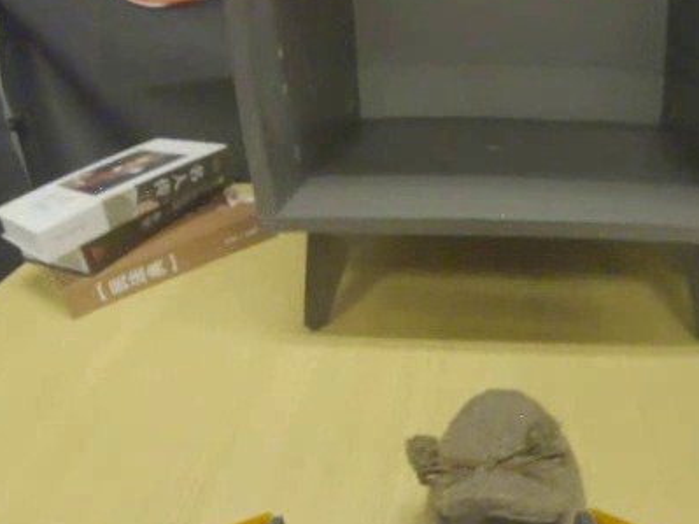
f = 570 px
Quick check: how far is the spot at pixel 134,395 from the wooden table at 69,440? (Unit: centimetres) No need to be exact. I get 7 centimetres.
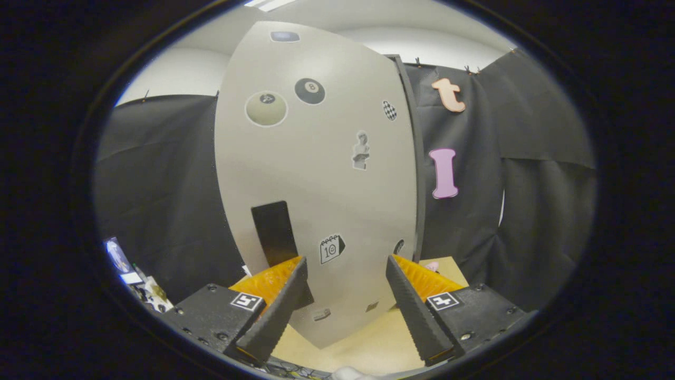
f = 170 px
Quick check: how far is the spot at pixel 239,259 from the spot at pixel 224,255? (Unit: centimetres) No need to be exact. I get 12 centimetres.
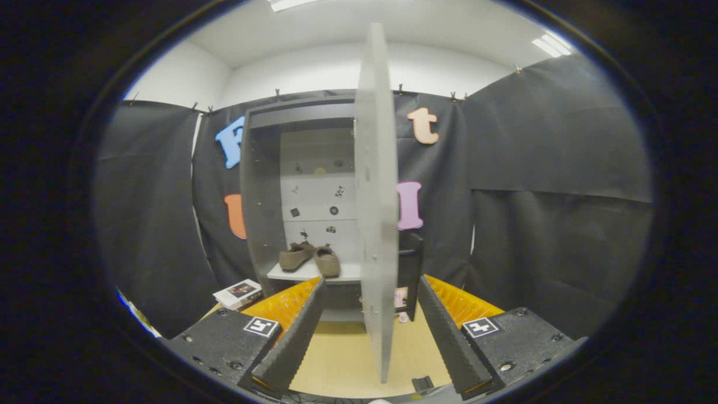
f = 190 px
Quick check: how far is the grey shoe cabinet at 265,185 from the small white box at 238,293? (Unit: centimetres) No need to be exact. I get 61 centimetres.
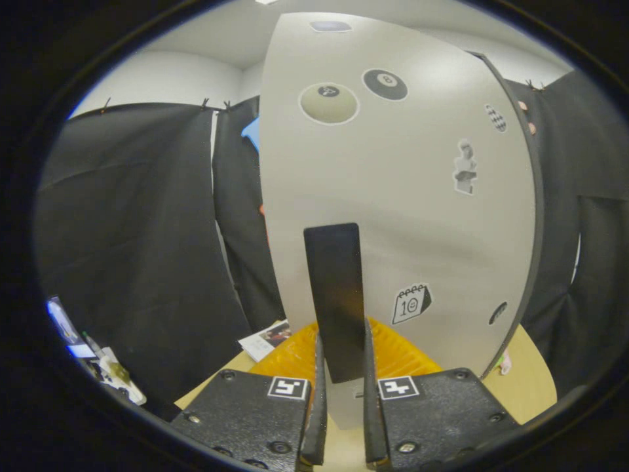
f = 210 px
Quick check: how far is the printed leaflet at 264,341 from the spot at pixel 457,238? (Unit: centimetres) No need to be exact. I get 72 centimetres.
